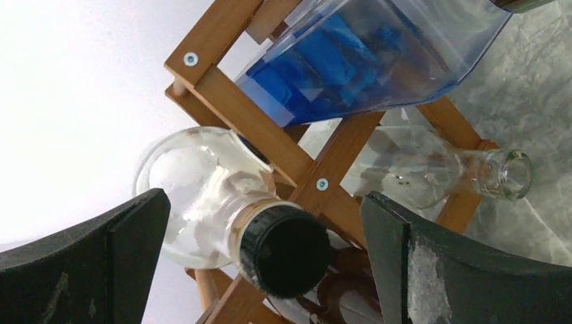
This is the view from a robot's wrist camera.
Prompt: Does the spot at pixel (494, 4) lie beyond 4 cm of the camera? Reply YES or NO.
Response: YES

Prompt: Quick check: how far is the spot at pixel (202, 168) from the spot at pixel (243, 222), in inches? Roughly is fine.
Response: 4 in

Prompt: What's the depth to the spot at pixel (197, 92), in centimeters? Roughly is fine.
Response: 20 cm

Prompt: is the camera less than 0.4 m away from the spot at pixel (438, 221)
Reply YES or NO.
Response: YES

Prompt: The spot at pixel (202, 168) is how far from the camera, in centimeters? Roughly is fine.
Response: 20 cm

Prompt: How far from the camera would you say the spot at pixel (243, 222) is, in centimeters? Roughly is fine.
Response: 12 cm

